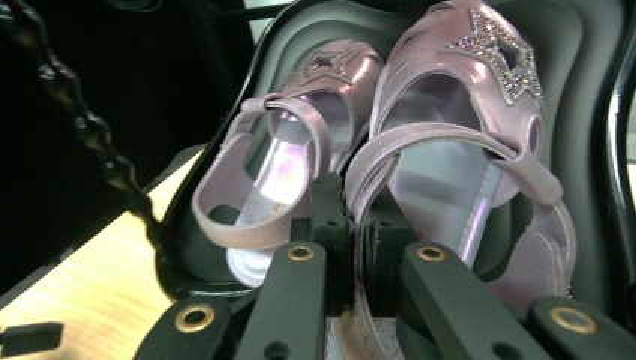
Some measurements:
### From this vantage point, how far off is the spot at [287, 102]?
approximately 0.160 meters

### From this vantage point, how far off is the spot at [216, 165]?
approximately 0.178 meters

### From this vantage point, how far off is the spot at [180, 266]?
approximately 0.228 meters

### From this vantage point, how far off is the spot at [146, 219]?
approximately 0.220 meters

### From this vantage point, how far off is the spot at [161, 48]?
approximately 1.014 meters

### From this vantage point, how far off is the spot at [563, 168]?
approximately 0.172 meters

